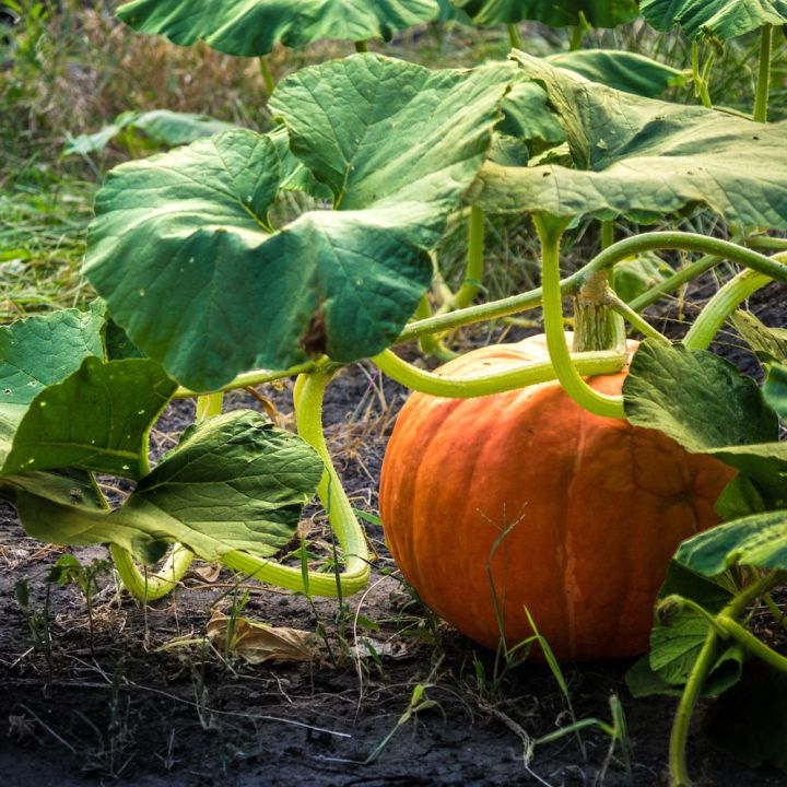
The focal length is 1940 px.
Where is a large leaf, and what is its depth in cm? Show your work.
Pixel: (312, 263)
Endpoints: (118, 322), (505, 86)
Size in pixels = sqrt((505 - 118)^2 + (322 - 86)^2) = 453 px
Physical size ≈ 33.4 cm
Distance from the camera = focal length * physical size / size in pixels = 1940 * 33.4 / 453 = 143.0 cm
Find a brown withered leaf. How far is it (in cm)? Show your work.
Pixel: (262, 641)
Endpoints: (208, 630), (317, 650)
Size in pixels = sqrt((317 - 208)^2 + (650 - 630)^2) = 111 px
Physical size ≈ 9.7 cm
Distance from the camera = focal length * physical size / size in pixels = 1940 * 9.7 / 111 = 169.5 cm
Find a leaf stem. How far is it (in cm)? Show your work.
Pixel: (492, 380)
Endpoints: (383, 372), (623, 365)
Size in pixels = sqrt((623 - 383)^2 + (372 - 365)^2) = 240 px
Physical size ≈ 19.7 cm
Distance from the camera = focal length * physical size / size in pixels = 1940 * 19.7 / 240 = 159.2 cm
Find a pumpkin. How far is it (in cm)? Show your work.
Pixel: (540, 509)
Endpoints: (386, 454), (671, 555)
Size in pixels = sqrt((671 - 386)^2 + (555 - 454)^2) = 302 px
Physical size ≈ 25.0 cm
Distance from the camera = focal length * physical size / size in pixels = 1940 * 25.0 / 302 = 160.6 cm
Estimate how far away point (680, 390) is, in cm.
150.6
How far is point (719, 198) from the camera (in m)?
1.422
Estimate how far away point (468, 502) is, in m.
1.616
